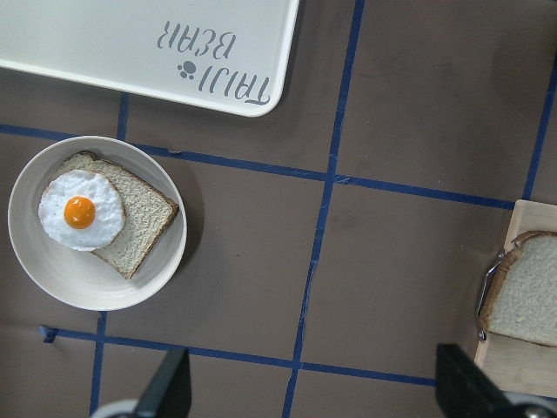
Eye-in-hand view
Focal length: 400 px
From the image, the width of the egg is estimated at 9 centimeters.
